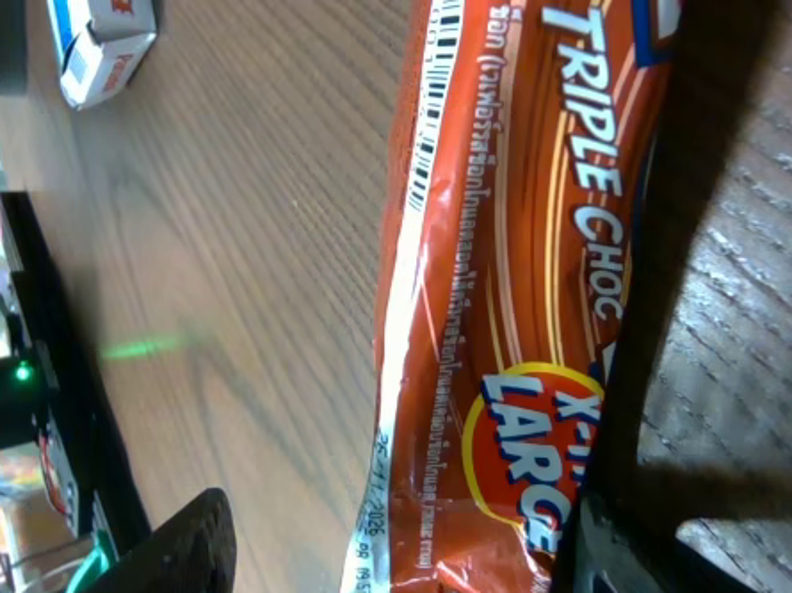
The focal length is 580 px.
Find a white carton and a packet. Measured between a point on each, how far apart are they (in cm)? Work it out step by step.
White carton: pixel (104, 27), depth ≈ 19.2 cm
Packet: pixel (534, 73), depth ≈ 6.7 cm
Offset across the image ≈ 13.3 cm
Depth offset = 19.2 - 6.7 = 12.5 cm
Straight-line distance = √(offset across the image² + depth offset²) = √(13.3² + 12.5²) = 18.3 cm
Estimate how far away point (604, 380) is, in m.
0.08
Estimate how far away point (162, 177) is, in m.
0.22
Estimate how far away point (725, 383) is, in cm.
7.2
